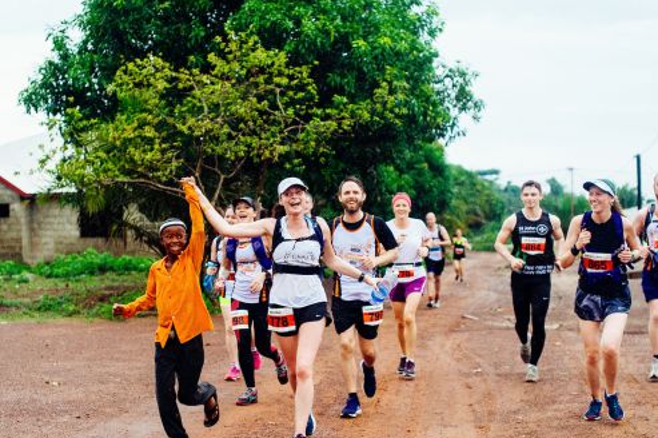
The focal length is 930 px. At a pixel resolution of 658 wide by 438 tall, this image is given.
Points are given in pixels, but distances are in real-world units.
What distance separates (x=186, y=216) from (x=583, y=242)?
47.5 feet

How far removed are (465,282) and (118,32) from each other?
1232 centimetres

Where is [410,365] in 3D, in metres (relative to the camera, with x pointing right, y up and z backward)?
(0.94, -1.69, -10.74)

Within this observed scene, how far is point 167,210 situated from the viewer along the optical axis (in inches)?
825

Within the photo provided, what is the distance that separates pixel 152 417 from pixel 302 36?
39.4 feet

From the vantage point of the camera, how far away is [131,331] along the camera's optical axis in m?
16.3

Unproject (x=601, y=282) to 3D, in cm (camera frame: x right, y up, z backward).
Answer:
(239, -56, -822)

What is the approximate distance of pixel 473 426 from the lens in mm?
8029

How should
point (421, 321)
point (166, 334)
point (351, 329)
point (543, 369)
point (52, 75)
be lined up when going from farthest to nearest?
point (52, 75) → point (421, 321) → point (543, 369) → point (351, 329) → point (166, 334)

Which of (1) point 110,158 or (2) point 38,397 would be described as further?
(1) point 110,158

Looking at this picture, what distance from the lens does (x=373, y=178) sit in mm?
25560

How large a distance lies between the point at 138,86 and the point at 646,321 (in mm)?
10672

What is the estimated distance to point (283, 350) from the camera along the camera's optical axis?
24.7ft

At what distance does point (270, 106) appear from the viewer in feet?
63.8

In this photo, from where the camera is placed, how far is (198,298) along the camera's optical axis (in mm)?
7252

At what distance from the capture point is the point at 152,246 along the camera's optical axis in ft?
69.8

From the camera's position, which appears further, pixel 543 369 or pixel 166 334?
pixel 543 369

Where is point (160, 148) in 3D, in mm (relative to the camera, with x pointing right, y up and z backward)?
(-3215, 1339, -17778)

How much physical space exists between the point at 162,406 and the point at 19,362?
242 inches

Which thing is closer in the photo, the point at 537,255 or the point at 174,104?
the point at 537,255

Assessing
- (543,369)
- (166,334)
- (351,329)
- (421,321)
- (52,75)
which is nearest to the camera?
(166,334)

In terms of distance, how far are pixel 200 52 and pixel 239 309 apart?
12.4 metres

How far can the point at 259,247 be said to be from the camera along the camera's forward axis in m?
9.65
